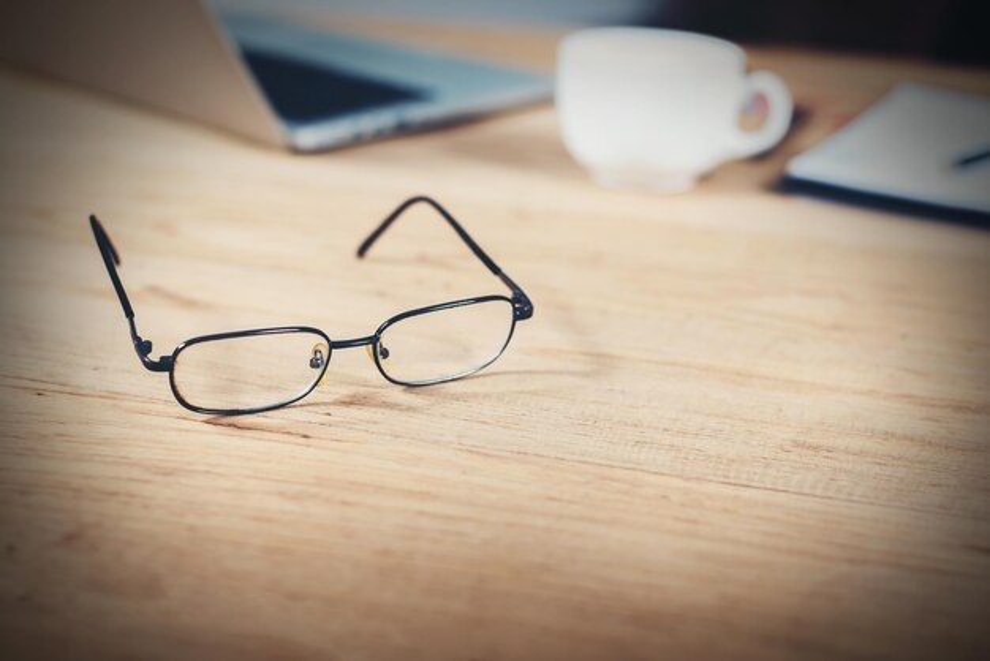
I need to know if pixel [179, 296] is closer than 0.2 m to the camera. nope
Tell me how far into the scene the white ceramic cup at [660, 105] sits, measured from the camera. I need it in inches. roughly 19.4 in
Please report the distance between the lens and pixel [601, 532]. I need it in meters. roughly 0.337 m
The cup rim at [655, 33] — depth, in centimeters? roughly 50.0 cm
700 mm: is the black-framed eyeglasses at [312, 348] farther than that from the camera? nope
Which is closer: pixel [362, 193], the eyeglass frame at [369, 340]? the eyeglass frame at [369, 340]
